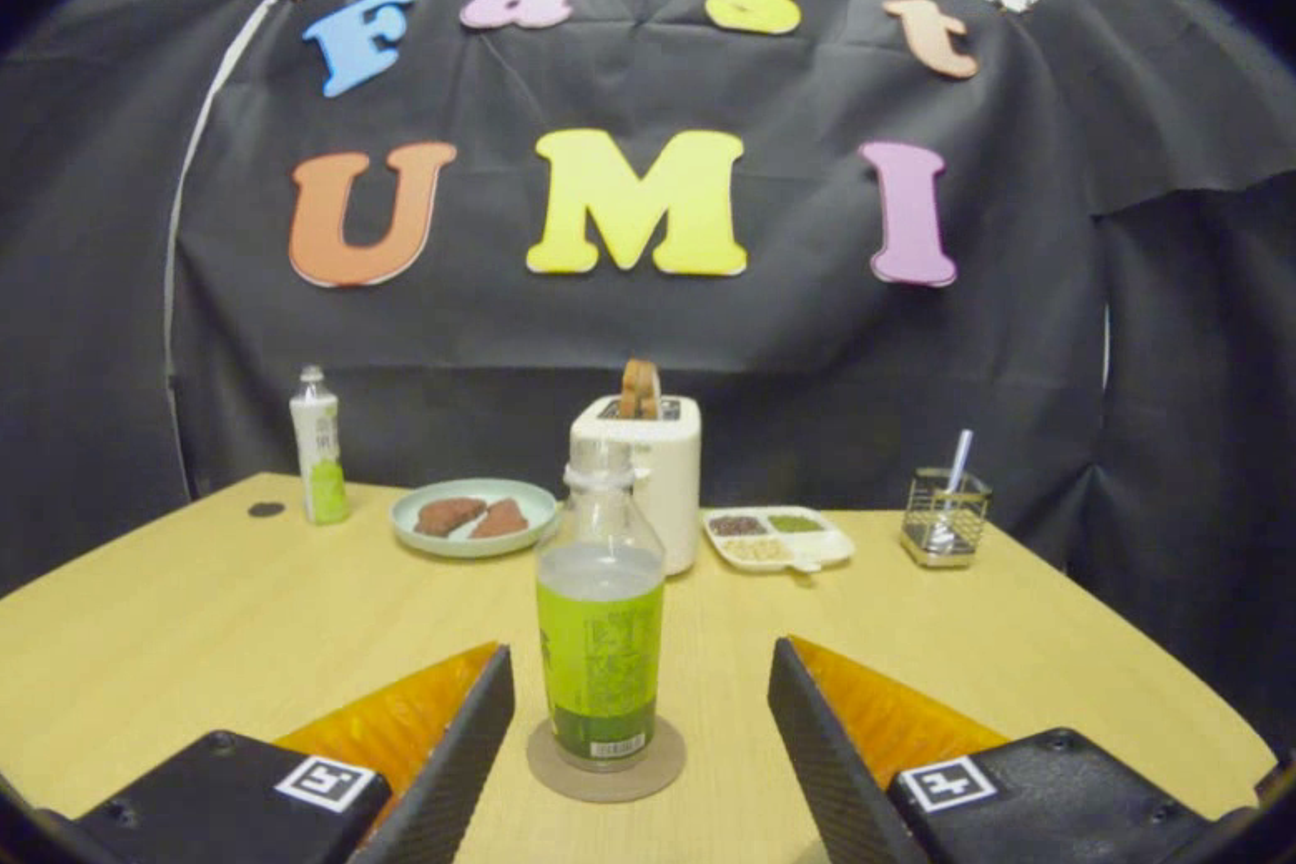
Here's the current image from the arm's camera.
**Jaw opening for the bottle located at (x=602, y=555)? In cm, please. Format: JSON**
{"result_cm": 5.5}

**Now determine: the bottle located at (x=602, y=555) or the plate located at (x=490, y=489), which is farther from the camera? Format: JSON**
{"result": "plate"}

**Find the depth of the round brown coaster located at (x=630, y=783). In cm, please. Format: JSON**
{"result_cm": 23.9}

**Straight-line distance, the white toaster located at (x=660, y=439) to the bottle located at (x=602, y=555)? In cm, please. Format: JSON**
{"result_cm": 27.3}

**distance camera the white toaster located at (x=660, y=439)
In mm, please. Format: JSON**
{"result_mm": 489}

